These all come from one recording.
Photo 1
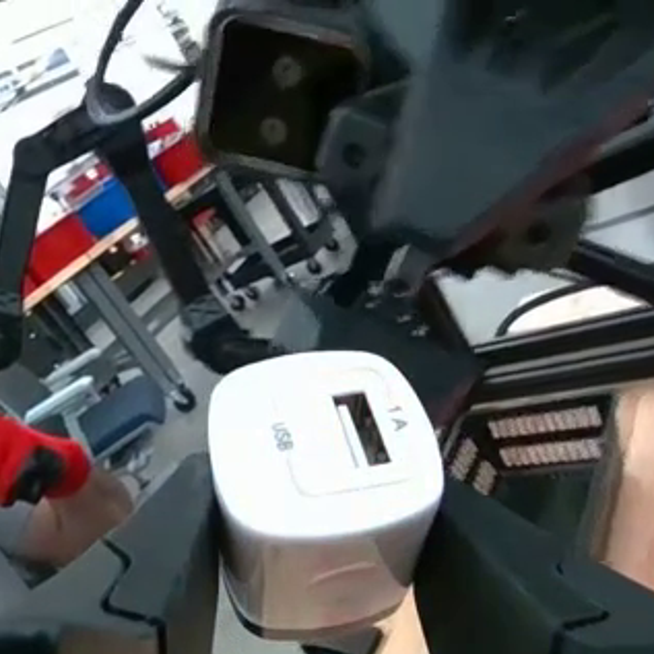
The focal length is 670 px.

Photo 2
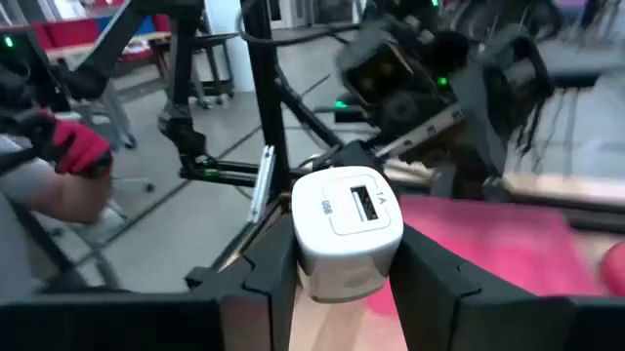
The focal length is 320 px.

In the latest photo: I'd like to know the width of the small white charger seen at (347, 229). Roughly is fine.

0.03 m.

